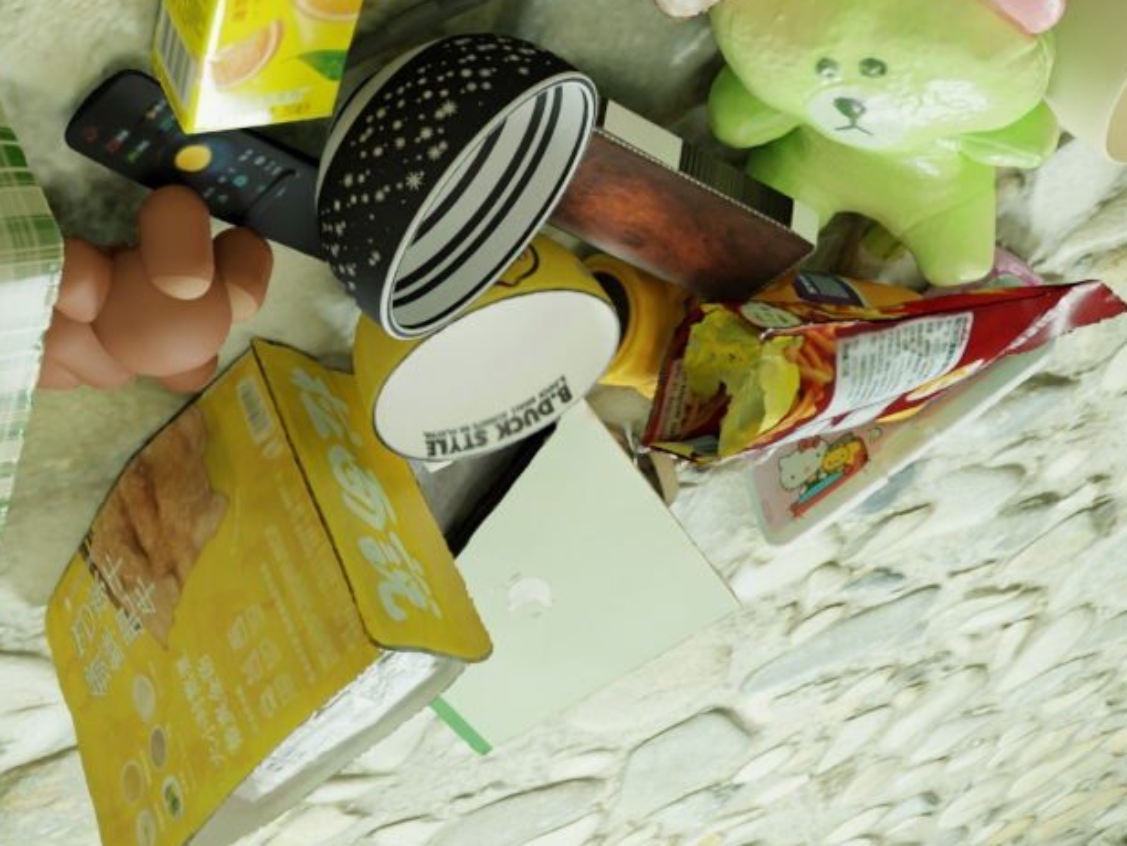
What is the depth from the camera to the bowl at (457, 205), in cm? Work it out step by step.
Edges: (563, 59), (359, 308)
Actual span across the view: about 12.1 cm
Span in the image = sqrt((563 - 359)^2 + (308 - 59)^2) = 322 px
Focal length: about 1680 px
Distance from the camera = focal length * actual span / span in the image = 1680 * 12.1 / 322 = 63.1 cm
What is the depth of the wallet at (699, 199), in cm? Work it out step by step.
Edges: (588, 144), (807, 256)
Actual span across the view: about 10.4 cm
Span in the image = sqrt((807 - 588)^2 + (256 - 144)^2) = 246 px
Distance from the camera = focal length * actual span / span in the image = 1680 * 10.4 / 246 = 71.0 cm
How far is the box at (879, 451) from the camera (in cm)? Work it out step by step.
Edges: (757, 522), (1041, 278)
Actual span across the view: about 21.6 cm
Span in the image = sqrt((1041 - 757)^2 + (522 - 278)^2) = 374 px
Distance from the camera = focal length * actual span / span in the image = 1680 * 21.6 / 374 = 97.0 cm
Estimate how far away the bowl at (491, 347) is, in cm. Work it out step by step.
Edges: (367, 411), (612, 302)
Actual span across the view: about 11.8 cm
Span in the image = sqrt((612 - 367)^2 + (411 - 302)^2) = 268 px
Distance from the camera = focal length * actual span / span in the image = 1680 * 11.8 / 268 = 74.0 cm
